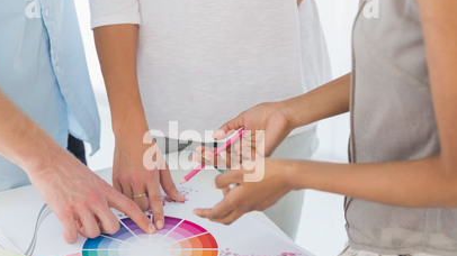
1. If I'm looking through this camera, how far away is the pink pencil? [m]
1.26 metres, roughly.
